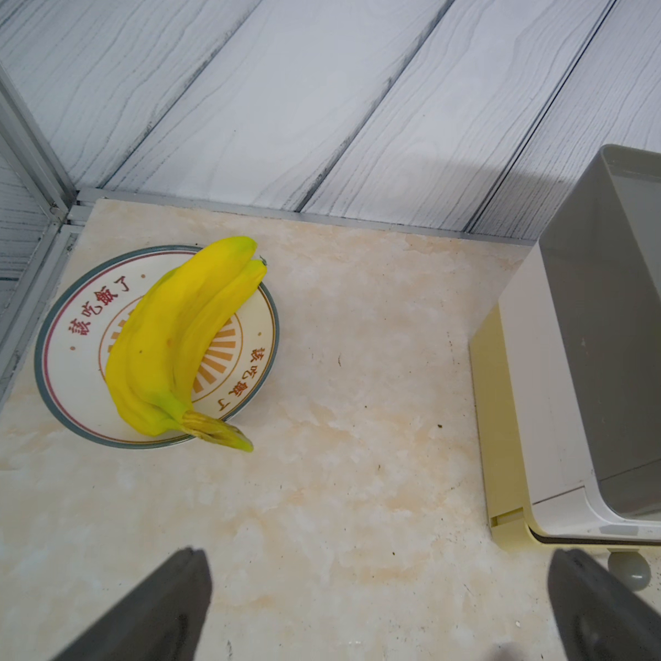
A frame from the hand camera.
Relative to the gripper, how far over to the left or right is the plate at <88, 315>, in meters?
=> left by 0.257
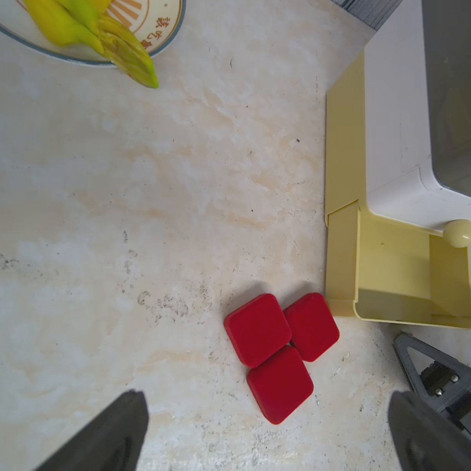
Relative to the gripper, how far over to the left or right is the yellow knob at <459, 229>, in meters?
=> right by 0.204
